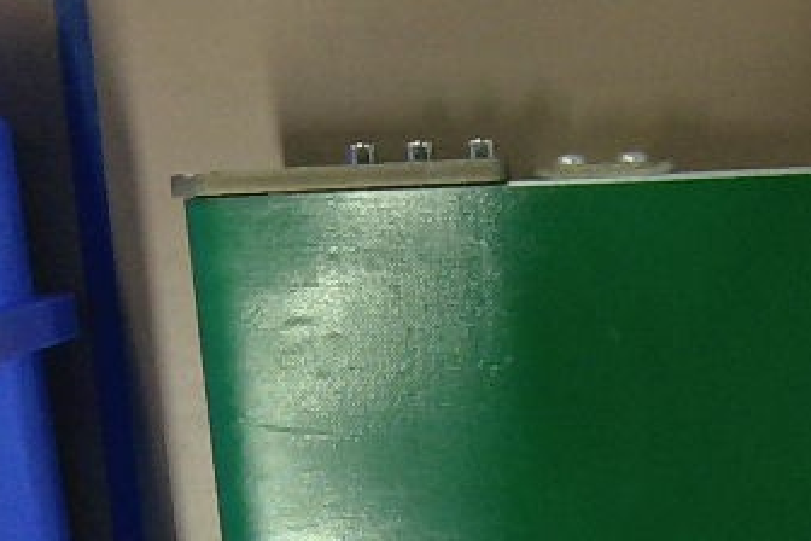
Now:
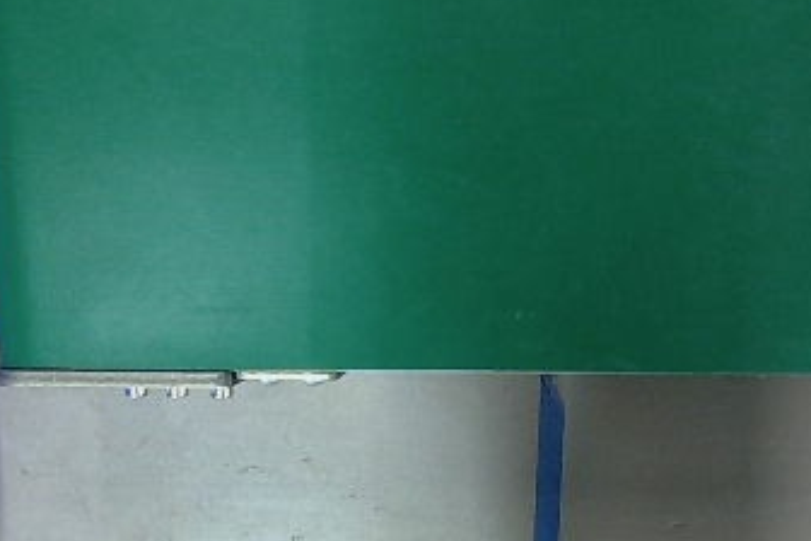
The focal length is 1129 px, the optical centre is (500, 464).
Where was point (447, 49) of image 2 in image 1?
[798, 389]
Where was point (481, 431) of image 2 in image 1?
out of view
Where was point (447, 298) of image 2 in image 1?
out of view
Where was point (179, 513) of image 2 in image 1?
out of view
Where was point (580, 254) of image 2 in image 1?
out of view
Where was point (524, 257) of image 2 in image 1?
out of view
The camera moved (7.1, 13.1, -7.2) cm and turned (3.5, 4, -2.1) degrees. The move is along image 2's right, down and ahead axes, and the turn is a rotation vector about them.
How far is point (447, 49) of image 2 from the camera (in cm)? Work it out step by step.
Match in image 1: (798, 389)
Lens distortion: small
Corrected for the turn = (798, 389) rotated by (-3.5, -4, 2.1) degrees = (716, 468)
Parallax in y = 468 - 49 = 419 px
Pixels from centre = 468 - 464 = 4 px
Depth = (focal length * move down - pixels from centre * move ahead) / parallax = (1129 * 13.1 - 4 * (-7.2)) / 419 = (14789.9 - (-28.8)) / 419 = 14818.7 / 419 = 35.4 cm
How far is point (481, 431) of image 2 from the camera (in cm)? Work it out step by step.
Match in image 1: out of view, so can't triangulate
Depth by eye: about 45.0 cm
